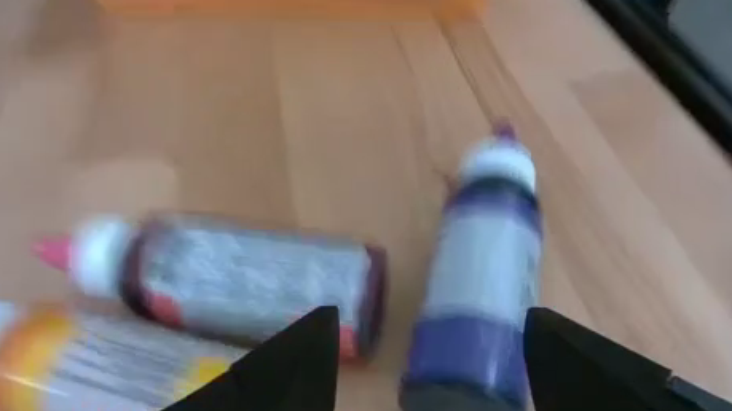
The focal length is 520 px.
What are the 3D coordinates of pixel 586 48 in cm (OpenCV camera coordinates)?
(12.1, -8.6, 28.5)

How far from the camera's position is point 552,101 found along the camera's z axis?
25.5cm

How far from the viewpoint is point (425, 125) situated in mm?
248

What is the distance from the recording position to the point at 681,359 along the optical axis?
163 mm

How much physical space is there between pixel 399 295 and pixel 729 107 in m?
0.185

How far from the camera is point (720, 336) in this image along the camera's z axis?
0.549 ft

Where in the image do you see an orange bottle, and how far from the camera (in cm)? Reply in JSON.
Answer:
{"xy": [45, 360], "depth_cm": 13.8}

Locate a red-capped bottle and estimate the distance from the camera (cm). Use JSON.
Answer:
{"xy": [211, 274], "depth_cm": 15.5}

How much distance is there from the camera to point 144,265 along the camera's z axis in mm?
160

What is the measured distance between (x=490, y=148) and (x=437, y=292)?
0.064m

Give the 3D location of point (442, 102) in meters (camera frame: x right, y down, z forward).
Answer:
(0.038, -0.051, 0.259)

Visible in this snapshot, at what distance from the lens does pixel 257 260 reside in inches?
6.15

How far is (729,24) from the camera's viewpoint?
187.5cm

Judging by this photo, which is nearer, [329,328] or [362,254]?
[329,328]

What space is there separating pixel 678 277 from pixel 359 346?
4.80 inches

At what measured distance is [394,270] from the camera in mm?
193

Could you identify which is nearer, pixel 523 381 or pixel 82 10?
pixel 523 381

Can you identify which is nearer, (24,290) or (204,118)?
(24,290)

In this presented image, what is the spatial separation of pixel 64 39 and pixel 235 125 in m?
0.145
